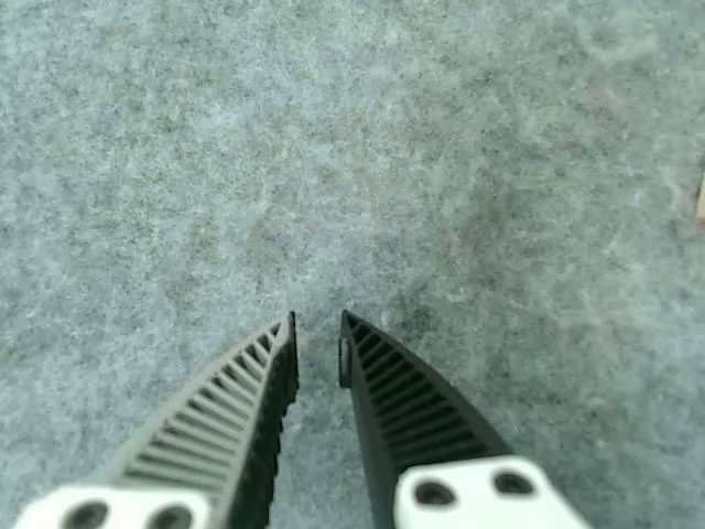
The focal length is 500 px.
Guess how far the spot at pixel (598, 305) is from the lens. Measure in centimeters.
Close to 14.5 centimeters.

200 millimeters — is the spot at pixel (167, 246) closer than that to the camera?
yes

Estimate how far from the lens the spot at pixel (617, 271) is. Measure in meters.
The spot at pixel (617, 271) sits about 0.147 meters away.

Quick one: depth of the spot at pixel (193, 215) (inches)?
The depth is 5.9 inches.

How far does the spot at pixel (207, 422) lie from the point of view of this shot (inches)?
The depth is 3.5 inches.

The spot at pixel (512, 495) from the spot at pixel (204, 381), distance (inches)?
Best guess: 2.3 inches.

